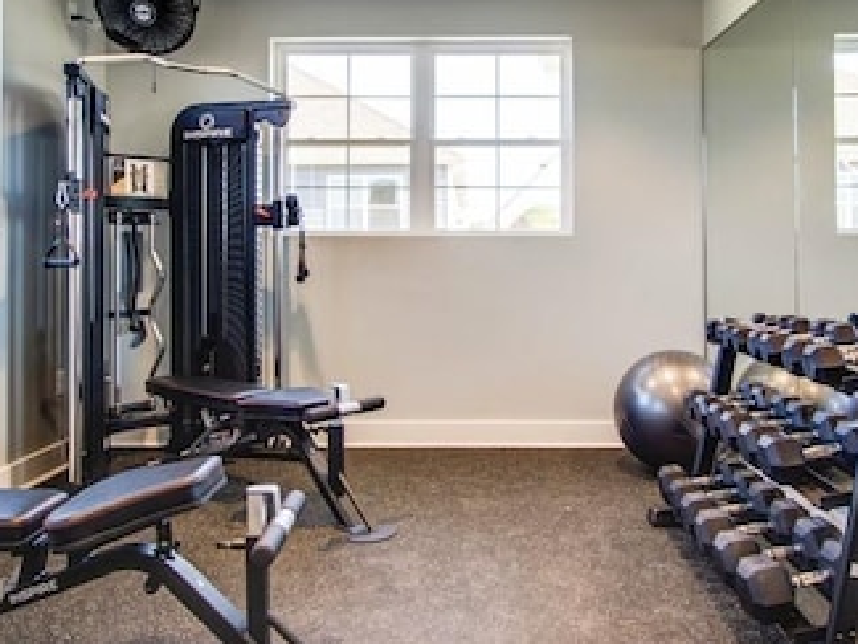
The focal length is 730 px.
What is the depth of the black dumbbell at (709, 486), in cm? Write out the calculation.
Opposite edges: (657, 489), (736, 489)
Actual size ≈ 30.6 cm
Size in the image = 736 - 657 = 79 px
Distance = focal length · actual size / size in the image = 730 · 30.6 / 79 = 282.8 cm
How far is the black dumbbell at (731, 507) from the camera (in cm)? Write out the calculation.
Opposite edges: (679, 512), (783, 496)
Actual size ≈ 36.8 cm
Size in the image = √((783 - 679)² + (512 - 496)²) = 105 px
Distance = focal length · actual size / size in the image = 730 · 36.8 / 105 = 255.8 cm
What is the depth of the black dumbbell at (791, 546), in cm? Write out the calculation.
Opposite edges: (707, 552), (837, 544)
Actual size ≈ 38.2 cm
Size in the image = √((837 - 707)² + (552 - 544)²) = 130 px
Distance = focal length · actual size / size in the image = 730 · 38.2 / 130 = 214.5 cm
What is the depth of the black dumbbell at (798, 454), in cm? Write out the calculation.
Opposite edges: (754, 455), (840, 459)
Actual size ≈ 26.2 cm
Size in the image = √((840 - 754)² + (459 - 455)²) = 86 px
Distance = focal length · actual size / size in the image = 730 · 26.2 / 86 = 222.4 cm
